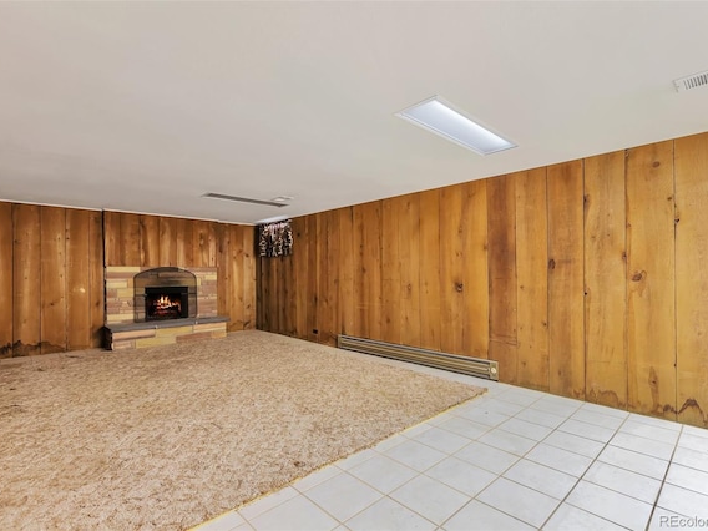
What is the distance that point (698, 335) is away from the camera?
2.91 meters

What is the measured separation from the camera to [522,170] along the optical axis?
3.88m

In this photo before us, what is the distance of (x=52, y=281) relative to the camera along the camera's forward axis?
209 inches

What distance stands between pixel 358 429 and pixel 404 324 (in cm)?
245

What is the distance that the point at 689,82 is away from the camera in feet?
6.87

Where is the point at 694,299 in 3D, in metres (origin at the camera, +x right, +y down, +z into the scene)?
(2.70, 0.27, 2.93)

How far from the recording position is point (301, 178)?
4.01m

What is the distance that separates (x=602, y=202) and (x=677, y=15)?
212 cm

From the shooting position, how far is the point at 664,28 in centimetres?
161

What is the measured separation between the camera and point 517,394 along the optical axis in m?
3.65

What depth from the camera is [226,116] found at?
92.3 inches

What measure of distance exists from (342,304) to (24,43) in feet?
16.1

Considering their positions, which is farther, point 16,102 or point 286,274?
point 286,274

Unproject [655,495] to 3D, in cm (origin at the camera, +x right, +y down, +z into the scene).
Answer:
(165, 126, 202)

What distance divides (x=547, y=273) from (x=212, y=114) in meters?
3.43

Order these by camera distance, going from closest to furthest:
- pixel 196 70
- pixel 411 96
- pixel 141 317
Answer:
pixel 196 70 < pixel 411 96 < pixel 141 317

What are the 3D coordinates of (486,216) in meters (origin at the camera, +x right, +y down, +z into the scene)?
(1.53, -0.57, 4.19)

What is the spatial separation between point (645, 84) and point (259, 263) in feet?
22.4

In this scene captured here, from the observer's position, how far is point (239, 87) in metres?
1.98

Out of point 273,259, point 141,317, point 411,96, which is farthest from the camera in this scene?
point 273,259

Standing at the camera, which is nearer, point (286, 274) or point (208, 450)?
point (208, 450)

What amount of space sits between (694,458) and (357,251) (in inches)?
167
